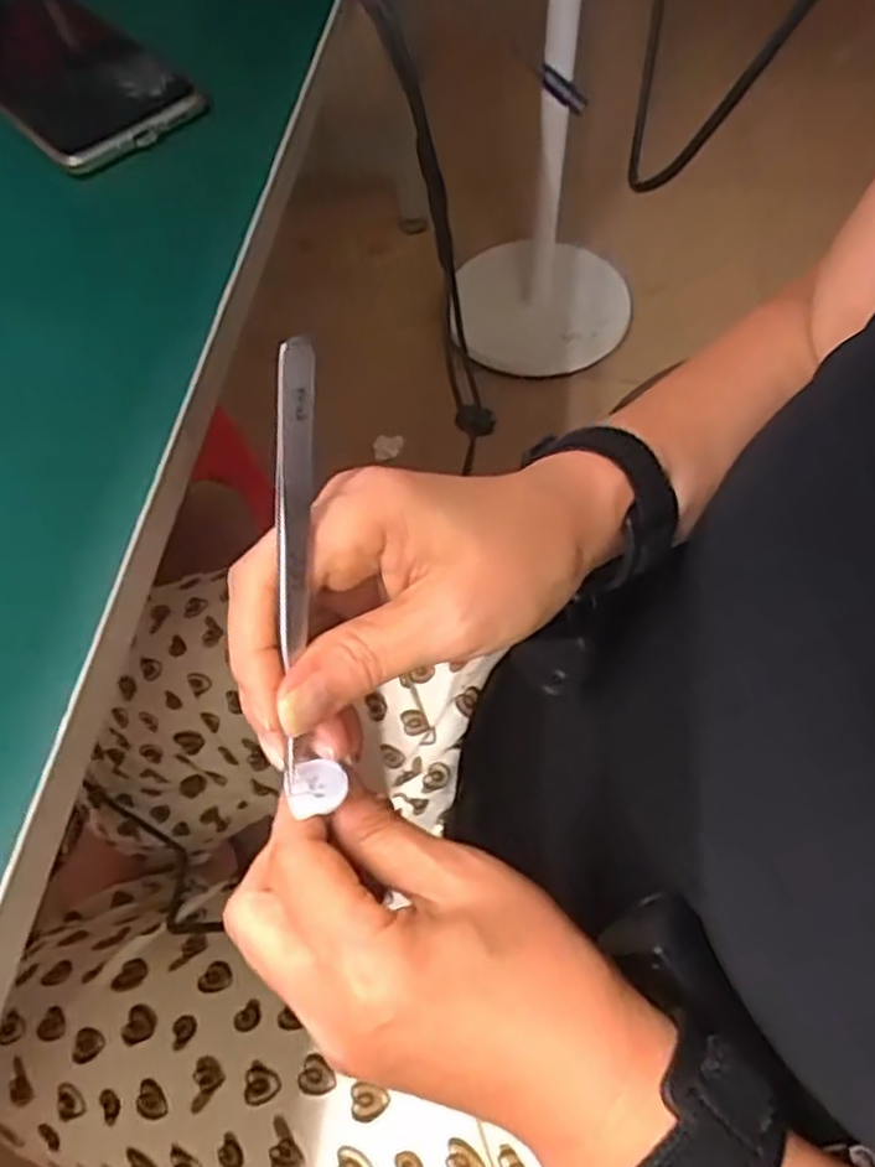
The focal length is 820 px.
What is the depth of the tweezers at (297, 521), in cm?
23.0
